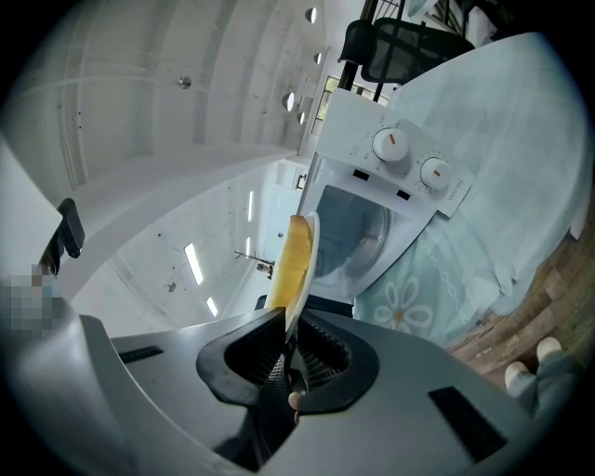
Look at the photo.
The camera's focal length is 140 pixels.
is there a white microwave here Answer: yes
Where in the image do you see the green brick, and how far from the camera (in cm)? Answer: I can't see the green brick here.
